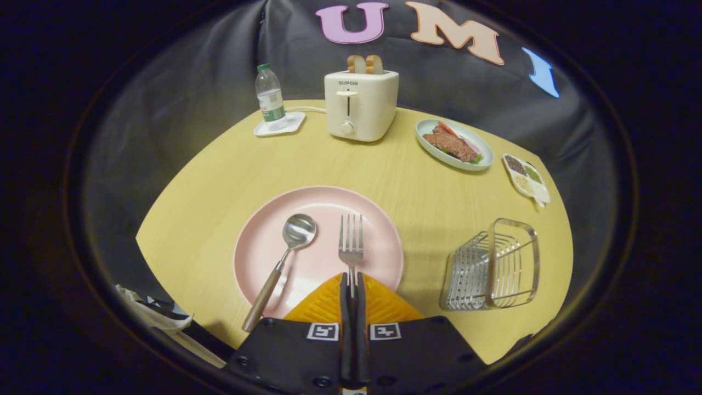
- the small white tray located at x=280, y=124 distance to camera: 41 centimetres.
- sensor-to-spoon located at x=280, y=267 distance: 19 centimetres.
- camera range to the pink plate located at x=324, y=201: 26 centimetres.
